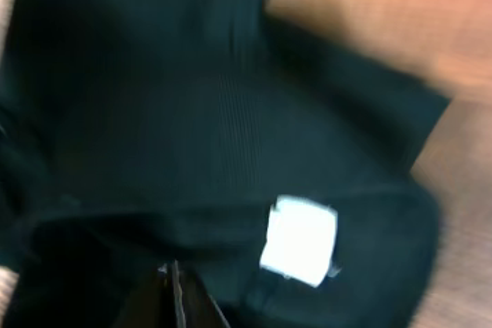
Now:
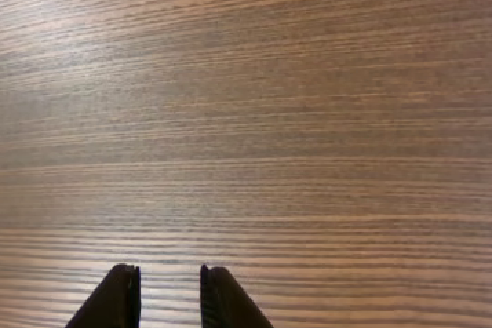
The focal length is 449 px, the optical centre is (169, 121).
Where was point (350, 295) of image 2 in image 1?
out of view
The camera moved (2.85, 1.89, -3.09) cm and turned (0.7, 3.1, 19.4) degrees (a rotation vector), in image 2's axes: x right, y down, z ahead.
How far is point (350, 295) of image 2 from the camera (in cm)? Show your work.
Match in image 1: out of view, so can't triangulate
Depth ≈ 24.9 cm
